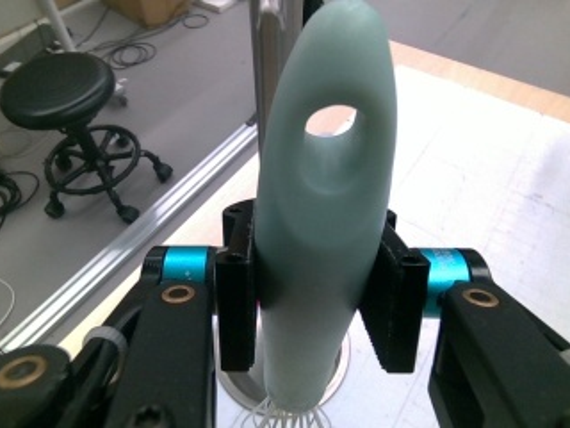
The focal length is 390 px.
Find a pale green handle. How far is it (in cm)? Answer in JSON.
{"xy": [323, 191], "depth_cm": 7.8}
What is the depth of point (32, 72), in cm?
108.3
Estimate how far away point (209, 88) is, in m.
1.733
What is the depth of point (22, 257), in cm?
123.7
